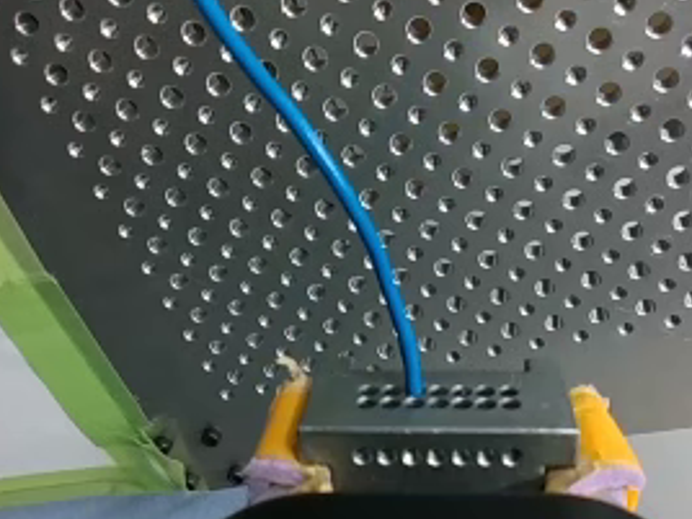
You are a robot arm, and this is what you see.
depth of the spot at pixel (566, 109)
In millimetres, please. 285 millimetres
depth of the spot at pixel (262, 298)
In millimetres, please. 361 millimetres
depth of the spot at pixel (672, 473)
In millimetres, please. 389 millimetres
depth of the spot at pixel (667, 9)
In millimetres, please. 259 millimetres
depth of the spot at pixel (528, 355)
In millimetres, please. 354 millimetres
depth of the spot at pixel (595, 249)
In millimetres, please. 315 millimetres
